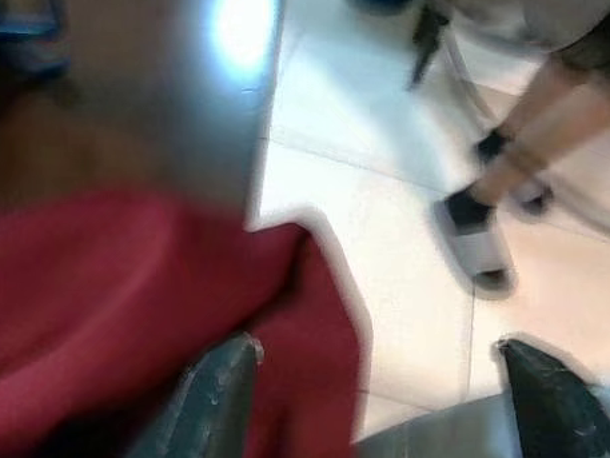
The surface at (207, 139) and the surface at (270, 19): distance?
11.8 centimetres
How far into the scene is the surface at (107, 170), counting from the camera?
24.8 centimetres
how far is it the surface at (107, 170) to the surface at (574, 427)
22.0 centimetres
How far apart, point to point, are the surface at (198, 72) and the surface at (251, 216)?
10.1 centimetres
